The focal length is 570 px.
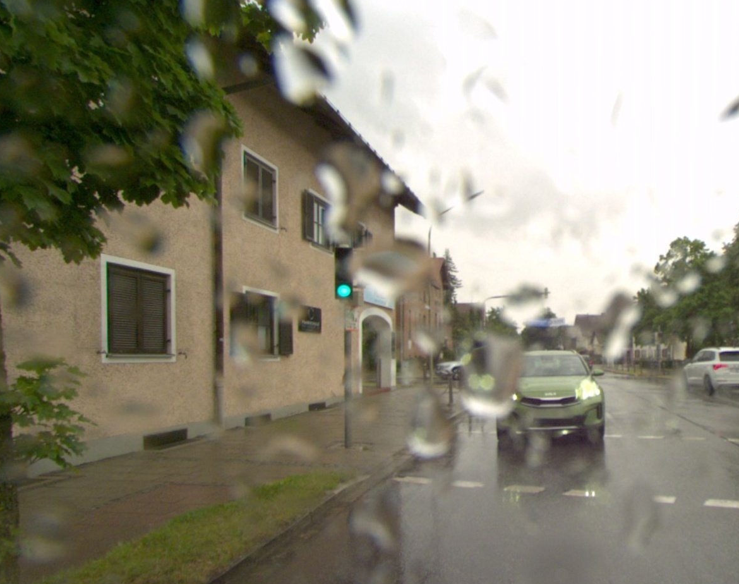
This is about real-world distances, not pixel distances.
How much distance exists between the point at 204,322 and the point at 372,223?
915 centimetres

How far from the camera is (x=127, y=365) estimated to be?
942cm

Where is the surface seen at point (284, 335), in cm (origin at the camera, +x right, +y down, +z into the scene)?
(-161, 97, 1333)

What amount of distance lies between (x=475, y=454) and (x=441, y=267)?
6459cm

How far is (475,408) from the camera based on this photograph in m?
15.4

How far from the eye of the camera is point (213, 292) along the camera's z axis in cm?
1112

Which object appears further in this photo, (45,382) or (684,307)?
(684,307)

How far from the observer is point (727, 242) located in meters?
34.4

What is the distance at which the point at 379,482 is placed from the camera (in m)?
7.45

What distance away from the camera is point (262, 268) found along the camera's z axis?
12.8 metres

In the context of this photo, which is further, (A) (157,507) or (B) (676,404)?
(B) (676,404)

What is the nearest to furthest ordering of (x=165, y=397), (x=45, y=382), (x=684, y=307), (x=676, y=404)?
(x=45, y=382) < (x=165, y=397) < (x=676, y=404) < (x=684, y=307)

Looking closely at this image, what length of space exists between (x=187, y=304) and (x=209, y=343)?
0.82 meters

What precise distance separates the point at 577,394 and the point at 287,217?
7867 millimetres

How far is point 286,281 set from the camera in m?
13.8

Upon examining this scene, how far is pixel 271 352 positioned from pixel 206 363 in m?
2.29

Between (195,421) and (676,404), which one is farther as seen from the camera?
(676,404)

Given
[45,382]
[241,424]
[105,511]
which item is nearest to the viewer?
[105,511]

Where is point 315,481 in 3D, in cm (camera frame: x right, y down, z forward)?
(-62, 240, 762)

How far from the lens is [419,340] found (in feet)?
205

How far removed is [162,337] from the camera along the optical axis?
10081 mm

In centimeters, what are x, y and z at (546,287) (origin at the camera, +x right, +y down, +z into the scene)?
(1399, -50, 4406)

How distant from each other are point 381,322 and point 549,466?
1272 centimetres
